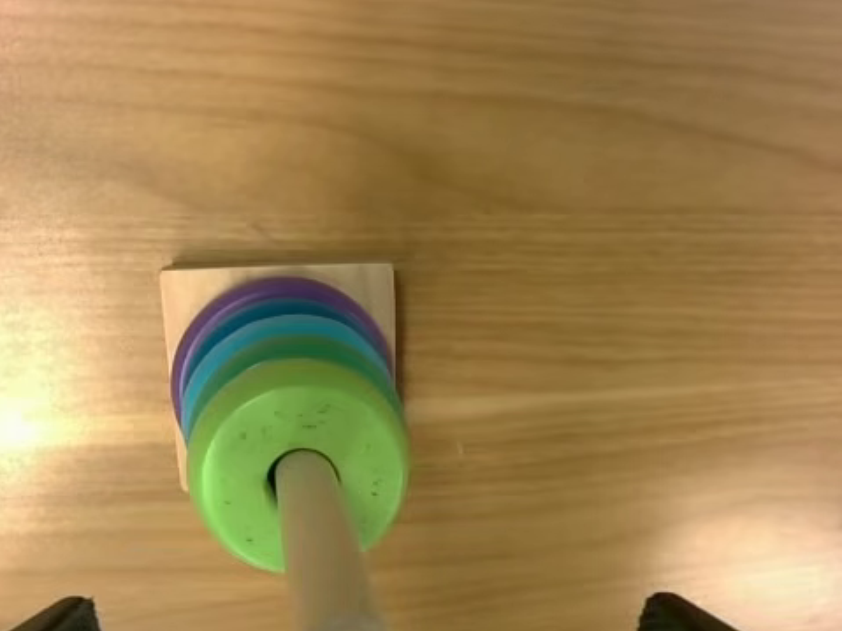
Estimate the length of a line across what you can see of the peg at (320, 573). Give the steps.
True size ≈ 1.3 cm
Endpoints: (287, 578), (364, 567)
Size in pixels = √((364 - 287)² + (578 - 567)²) = 78 px
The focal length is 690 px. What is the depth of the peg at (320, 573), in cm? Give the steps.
Depth = focal length · true size / size in pixels = 690 · 1.3 / 78 = 11.5 cm
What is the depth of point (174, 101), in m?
0.240
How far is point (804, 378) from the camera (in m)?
0.315
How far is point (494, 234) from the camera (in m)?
0.272
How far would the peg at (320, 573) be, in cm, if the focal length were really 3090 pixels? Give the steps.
Depth = focal length · true size / size in pixels = 3090 · 1.3 / 78 = 51.5 cm
